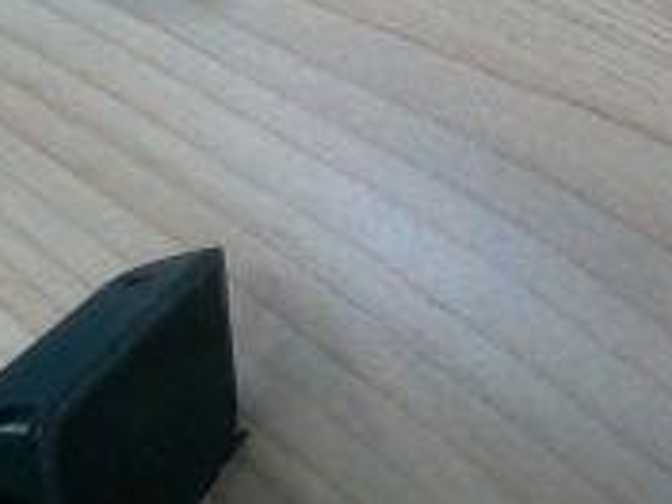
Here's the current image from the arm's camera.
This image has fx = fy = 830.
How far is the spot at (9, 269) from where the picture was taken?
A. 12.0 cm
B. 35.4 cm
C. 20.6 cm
A.
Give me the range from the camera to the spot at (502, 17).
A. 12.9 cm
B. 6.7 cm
A.
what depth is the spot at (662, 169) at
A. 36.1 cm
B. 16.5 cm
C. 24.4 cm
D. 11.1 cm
D.
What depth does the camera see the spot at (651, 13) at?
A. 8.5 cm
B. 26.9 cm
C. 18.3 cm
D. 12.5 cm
D.
